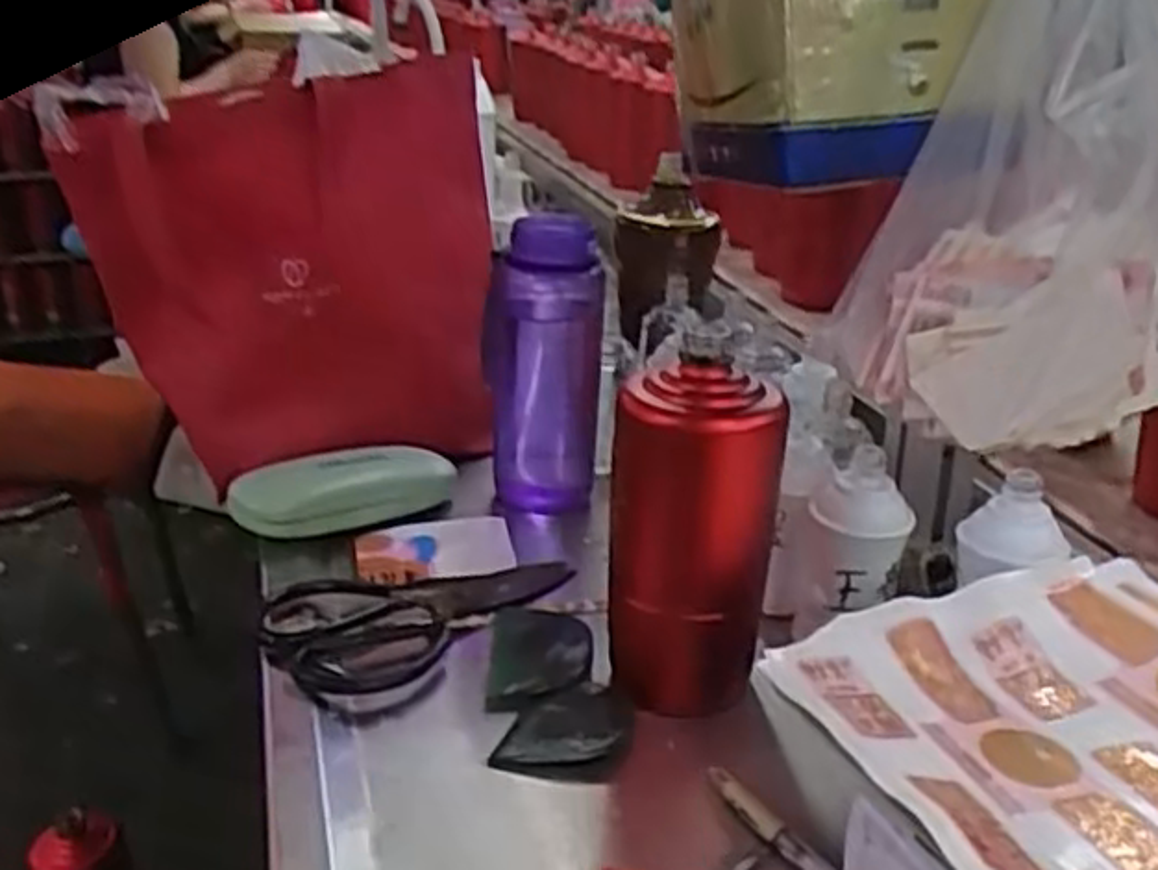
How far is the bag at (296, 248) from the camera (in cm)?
81.4
